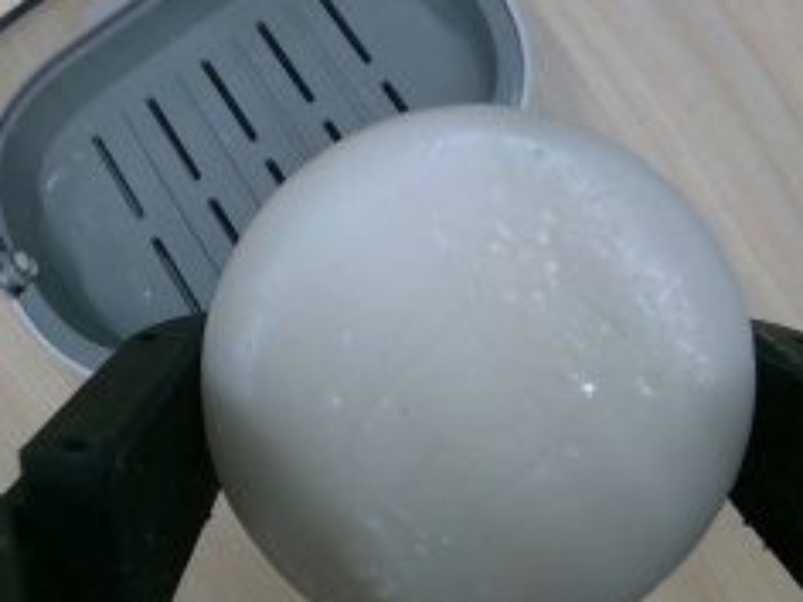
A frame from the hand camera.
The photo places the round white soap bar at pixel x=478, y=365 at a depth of 72 millimetres.
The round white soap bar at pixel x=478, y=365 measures 57 millimetres across.
